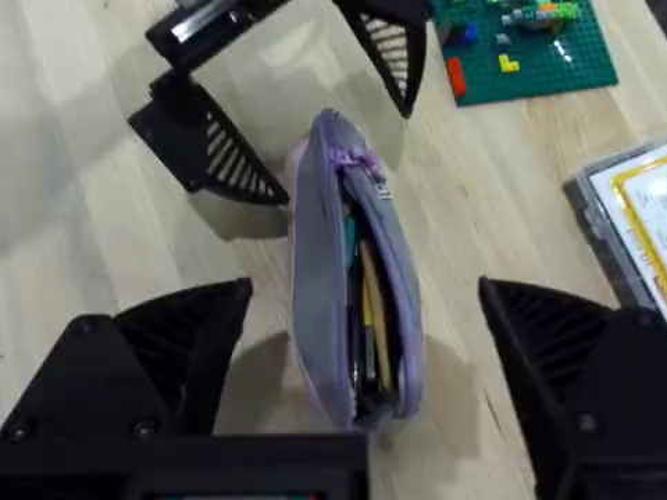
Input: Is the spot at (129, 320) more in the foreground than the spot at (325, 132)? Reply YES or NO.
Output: YES
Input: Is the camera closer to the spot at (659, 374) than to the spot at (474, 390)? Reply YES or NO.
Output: YES
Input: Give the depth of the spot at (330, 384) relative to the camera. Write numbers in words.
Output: Three hundred twenty-four millimetres
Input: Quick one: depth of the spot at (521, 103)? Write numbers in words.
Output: Four hundred forty-eight millimetres
